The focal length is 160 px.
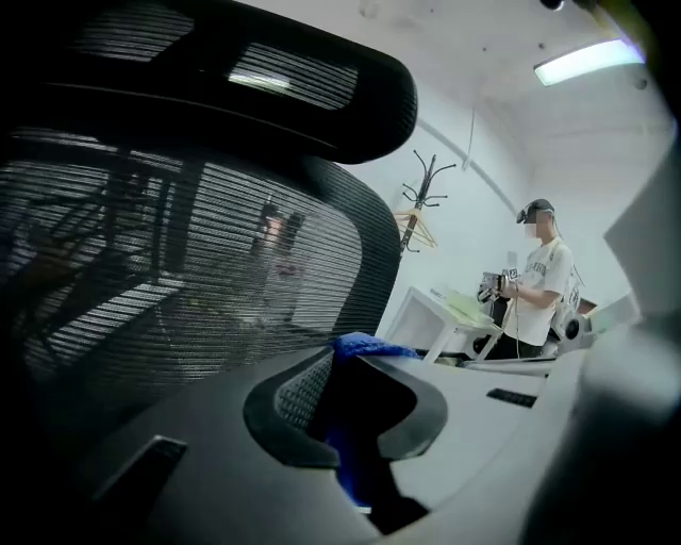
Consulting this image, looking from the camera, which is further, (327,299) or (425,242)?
(425,242)

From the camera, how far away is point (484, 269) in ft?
5.053

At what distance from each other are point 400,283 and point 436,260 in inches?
16.99

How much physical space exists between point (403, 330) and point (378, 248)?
1620 millimetres

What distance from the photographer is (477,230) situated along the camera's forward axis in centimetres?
137.8

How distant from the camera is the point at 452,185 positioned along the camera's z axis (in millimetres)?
1215

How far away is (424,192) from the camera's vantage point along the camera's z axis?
3.160ft

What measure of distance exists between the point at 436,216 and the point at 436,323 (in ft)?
3.709

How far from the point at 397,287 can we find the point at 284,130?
4.817 ft

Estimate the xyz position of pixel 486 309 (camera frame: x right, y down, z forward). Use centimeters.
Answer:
(191.2, 51.9, 161.5)

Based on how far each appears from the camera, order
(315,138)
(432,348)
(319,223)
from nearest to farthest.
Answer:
1. (315,138)
2. (319,223)
3. (432,348)

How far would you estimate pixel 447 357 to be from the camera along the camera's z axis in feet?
6.101

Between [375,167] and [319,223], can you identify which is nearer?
[319,223]

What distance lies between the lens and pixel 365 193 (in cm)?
15.6

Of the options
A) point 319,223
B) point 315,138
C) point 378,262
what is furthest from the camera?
point 378,262

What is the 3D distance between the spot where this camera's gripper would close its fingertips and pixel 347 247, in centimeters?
9.0

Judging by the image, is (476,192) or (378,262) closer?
(378,262)

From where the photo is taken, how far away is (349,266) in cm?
16.4

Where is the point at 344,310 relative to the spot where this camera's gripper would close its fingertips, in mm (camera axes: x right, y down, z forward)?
(-2, -9, 60)

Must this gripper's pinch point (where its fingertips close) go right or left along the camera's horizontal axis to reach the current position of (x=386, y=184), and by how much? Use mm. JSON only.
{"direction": "right", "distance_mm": 368}

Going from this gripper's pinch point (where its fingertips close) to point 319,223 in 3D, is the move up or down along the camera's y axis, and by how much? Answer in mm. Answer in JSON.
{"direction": "up", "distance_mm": 95}

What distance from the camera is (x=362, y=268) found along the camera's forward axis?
171mm

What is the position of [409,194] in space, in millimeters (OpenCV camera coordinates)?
(573, -613, 1183)

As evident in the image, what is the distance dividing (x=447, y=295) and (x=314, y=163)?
1885 mm

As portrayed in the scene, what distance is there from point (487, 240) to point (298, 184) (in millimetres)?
2189

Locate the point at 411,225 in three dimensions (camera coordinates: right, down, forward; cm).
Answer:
(49.6, -30.3, 102.9)

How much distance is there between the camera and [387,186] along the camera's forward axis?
1158 millimetres
